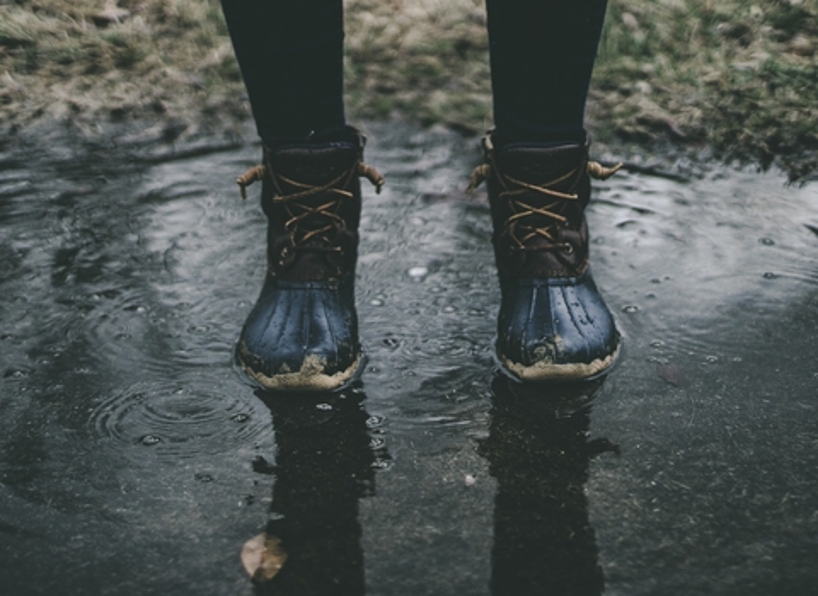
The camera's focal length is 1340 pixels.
Query: Edge to edge, how wide is the dead leaf in water at pixel (x=263, y=557)?
Result: 0.035m
Query: Of the brown shoelace at pixel (x=534, y=210) and the dead leaf in water at pixel (x=263, y=557), which one is farther from the camera?
Result: The brown shoelace
Query: Estimate the distance between the camera and the boot at pixel (x=307, y=266).
Result: 1.186m
